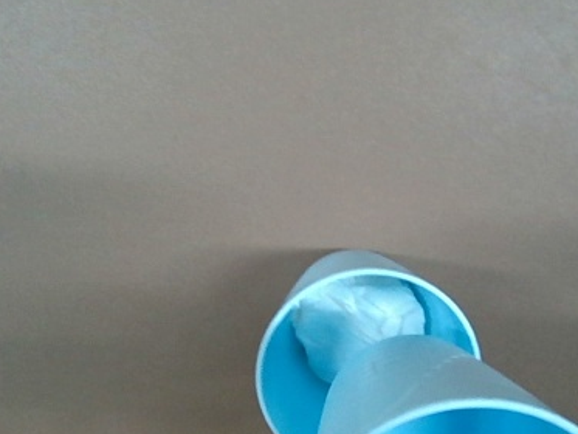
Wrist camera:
Relative to the camera, pixel 558,236 sits at a depth of 26.8 centimetres.
Pixel 259,144 has a depth from the camera of 26.9 centimetres.
The depth at pixel 333,323 is 26.3 centimetres.
Between pixel 259,144 and pixel 333,323, the distance is 8.4 centimetres.
